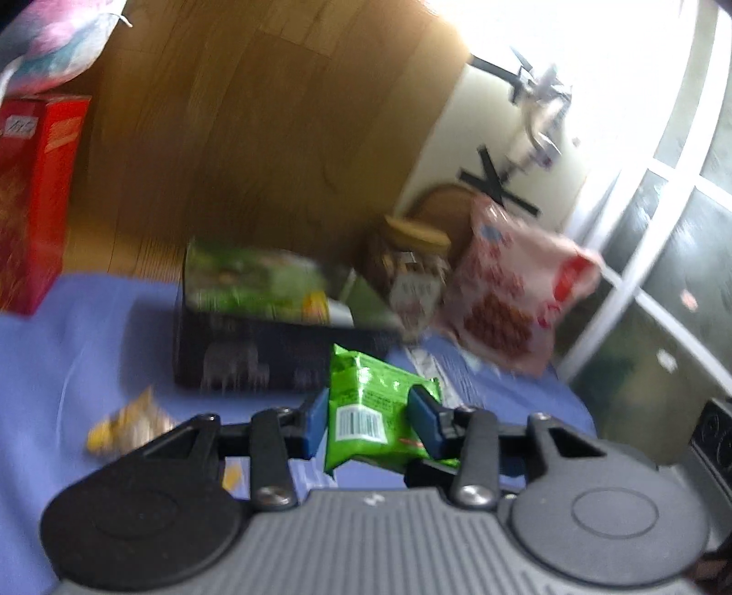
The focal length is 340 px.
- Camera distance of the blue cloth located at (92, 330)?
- 22.8 centimetres
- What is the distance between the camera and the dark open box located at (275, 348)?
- 26.2 centimetres
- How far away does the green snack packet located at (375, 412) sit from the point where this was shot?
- 13.5 centimetres
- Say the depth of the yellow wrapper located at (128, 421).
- 17.1 centimetres
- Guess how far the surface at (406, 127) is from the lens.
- 38.8 centimetres
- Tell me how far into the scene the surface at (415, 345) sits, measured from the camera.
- 46.3 centimetres
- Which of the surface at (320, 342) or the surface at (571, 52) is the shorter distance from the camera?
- the surface at (320, 342)
